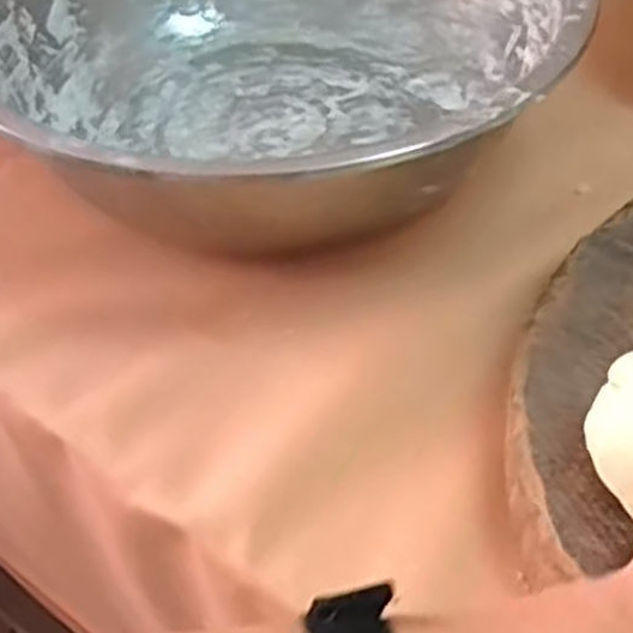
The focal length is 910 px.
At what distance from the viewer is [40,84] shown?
21.18 inches

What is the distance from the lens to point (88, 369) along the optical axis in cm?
43.1

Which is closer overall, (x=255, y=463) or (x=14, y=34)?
(x=255, y=463)

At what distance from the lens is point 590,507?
1.075ft

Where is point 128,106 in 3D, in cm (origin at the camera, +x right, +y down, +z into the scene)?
(-12.0, -13.4, 57.5)

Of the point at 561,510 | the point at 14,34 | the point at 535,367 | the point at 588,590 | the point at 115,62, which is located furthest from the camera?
the point at 115,62

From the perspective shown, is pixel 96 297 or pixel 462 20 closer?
pixel 96 297

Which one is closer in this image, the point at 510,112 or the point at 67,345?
the point at 510,112

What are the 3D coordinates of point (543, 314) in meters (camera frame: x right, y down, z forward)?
(0.099, -0.001, 0.393)

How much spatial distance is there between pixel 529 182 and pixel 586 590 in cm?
28.9

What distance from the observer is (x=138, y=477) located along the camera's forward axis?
396 millimetres

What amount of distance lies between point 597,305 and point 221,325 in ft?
0.58

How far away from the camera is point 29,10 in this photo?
1.774 feet

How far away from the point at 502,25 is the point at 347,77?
0.11 m

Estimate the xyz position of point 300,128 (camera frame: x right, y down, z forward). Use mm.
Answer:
(-10, -115, 553)

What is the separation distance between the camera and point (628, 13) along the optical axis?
0.59 metres

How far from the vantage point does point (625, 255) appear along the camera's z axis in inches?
16.22

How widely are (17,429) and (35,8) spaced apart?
0.879 ft

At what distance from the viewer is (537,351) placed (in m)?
0.38

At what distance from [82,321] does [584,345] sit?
23.9 cm

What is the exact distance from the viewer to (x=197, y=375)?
0.42 meters

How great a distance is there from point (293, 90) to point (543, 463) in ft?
1.07

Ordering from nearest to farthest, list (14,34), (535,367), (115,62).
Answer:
1. (535,367)
2. (14,34)
3. (115,62)
